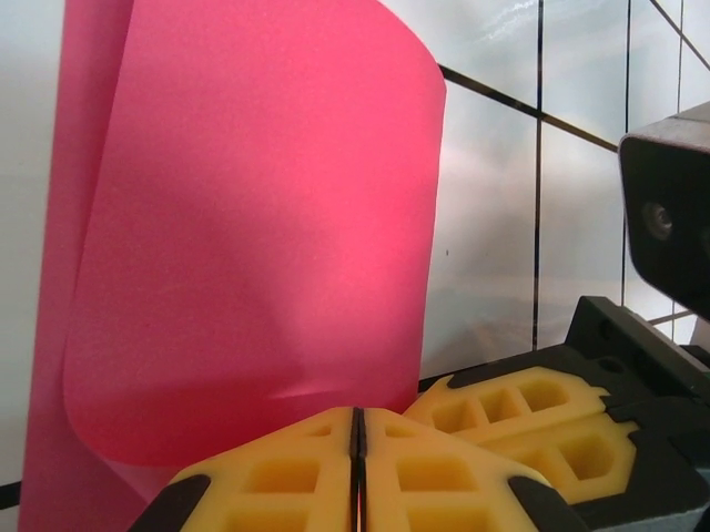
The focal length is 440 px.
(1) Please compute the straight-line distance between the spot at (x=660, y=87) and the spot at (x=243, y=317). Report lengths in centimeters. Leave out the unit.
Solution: 31.7
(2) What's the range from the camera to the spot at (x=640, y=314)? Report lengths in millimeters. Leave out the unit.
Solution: 267
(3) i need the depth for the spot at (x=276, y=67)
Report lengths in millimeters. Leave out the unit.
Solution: 100
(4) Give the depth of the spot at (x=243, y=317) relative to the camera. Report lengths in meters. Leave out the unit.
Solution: 0.097
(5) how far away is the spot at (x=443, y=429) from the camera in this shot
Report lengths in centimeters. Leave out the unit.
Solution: 12.0
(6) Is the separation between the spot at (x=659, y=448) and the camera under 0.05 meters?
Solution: No
